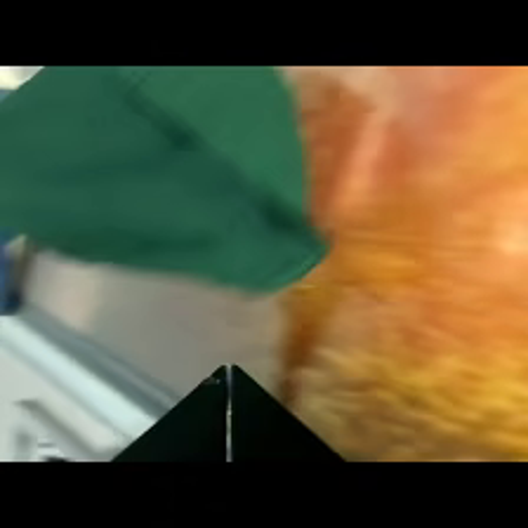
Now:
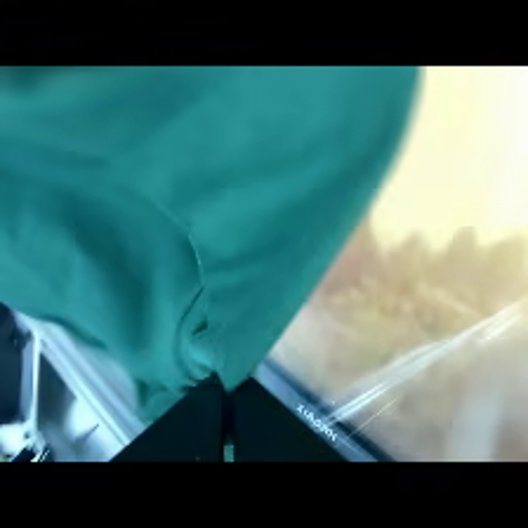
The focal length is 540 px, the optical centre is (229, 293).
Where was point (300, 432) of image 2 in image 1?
on the gripper
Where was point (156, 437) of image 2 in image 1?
on the gripper
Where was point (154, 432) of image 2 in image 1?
on the gripper
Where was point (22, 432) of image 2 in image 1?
out of view
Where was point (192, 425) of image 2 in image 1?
on the gripper
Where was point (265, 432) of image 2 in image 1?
on the gripper
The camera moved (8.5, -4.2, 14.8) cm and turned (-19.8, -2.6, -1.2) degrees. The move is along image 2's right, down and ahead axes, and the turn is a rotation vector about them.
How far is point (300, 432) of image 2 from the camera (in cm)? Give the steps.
In image 1: it moves with the camera, so can't triangulate
Estimated depth ≈ 13.9 cm
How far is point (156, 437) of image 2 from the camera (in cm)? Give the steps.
In image 1: it moves with the camera, so can't triangulate
Estimated depth ≈ 13.7 cm
